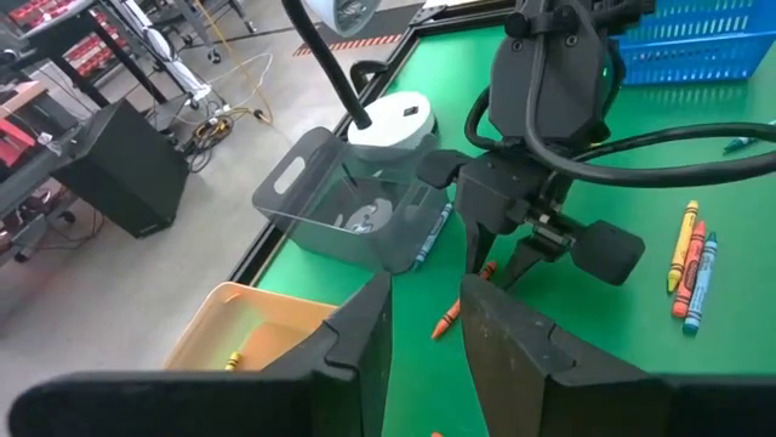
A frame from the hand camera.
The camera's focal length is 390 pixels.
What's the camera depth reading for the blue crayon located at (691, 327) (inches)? approximately 11.0 inches
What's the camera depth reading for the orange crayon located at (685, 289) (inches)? approximately 11.6 inches
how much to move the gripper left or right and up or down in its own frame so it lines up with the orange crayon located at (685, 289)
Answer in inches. 8.4 inches to the right, then 3.7 inches down
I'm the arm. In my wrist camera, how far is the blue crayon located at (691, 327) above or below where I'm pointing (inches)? 4.4 inches down
